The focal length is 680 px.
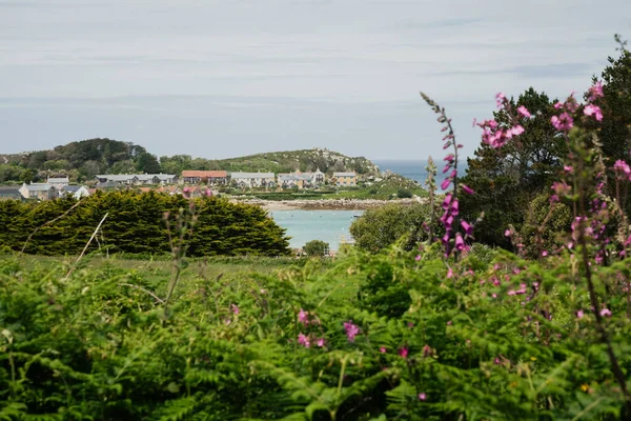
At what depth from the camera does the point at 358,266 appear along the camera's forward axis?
3121 mm

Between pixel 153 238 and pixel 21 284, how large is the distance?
76.3ft

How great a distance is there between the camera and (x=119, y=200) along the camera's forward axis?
84.2 ft

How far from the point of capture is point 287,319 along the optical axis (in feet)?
10.6

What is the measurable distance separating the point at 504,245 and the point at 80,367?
30.8m

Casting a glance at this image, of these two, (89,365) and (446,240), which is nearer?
(89,365)

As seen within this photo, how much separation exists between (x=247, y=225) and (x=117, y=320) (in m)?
23.5

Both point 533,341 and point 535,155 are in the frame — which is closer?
point 533,341

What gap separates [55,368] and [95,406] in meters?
0.20

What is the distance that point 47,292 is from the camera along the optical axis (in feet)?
8.62

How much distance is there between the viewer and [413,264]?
3473 millimetres

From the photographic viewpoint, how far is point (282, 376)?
2252mm

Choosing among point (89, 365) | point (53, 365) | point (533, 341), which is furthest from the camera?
point (533, 341)

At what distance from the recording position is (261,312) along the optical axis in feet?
11.1

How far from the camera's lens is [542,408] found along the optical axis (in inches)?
114

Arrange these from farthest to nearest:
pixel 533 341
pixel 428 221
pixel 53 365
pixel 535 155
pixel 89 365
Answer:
1. pixel 535 155
2. pixel 428 221
3. pixel 533 341
4. pixel 89 365
5. pixel 53 365

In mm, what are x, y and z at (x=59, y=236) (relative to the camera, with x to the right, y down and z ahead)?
(-9654, 971, 25766)

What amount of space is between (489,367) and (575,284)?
72 cm

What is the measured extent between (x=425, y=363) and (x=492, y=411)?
365 mm

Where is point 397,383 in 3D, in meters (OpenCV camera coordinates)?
(0.33, 0.71, 2.79)

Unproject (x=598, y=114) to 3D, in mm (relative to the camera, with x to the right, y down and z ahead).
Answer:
(1516, -515, 3656)

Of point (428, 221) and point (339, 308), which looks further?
point (428, 221)

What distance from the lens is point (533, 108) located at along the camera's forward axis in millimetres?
33031
